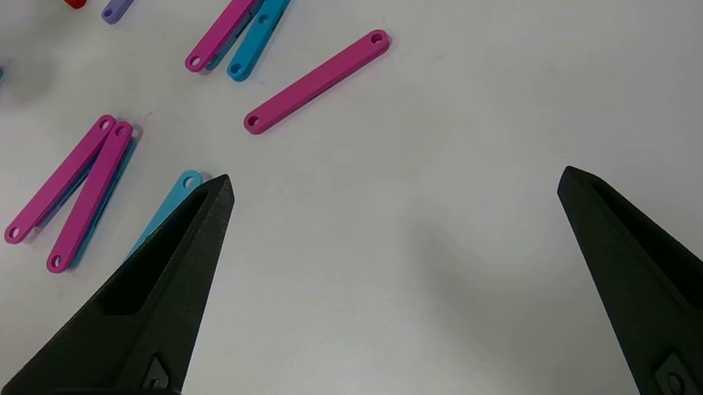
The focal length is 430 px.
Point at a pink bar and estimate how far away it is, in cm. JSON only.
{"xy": [358, 54], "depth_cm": 31.9}
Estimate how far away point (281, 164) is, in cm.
31.3
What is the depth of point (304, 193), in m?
0.300
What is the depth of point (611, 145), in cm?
26.0
